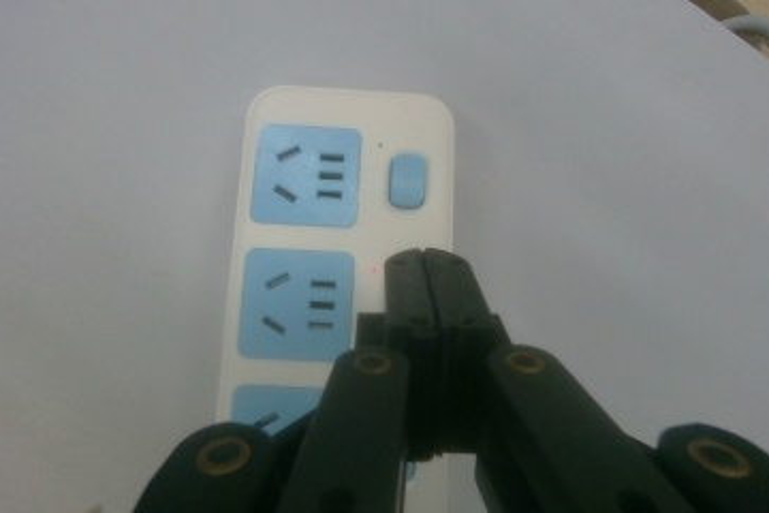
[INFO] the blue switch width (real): 1.2 centimeters
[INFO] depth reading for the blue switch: 15.4 centimeters
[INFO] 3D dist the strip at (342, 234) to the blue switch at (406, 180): 2.8 centimeters
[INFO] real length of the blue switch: 1.8 centimeters
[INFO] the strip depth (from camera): 15.0 centimeters
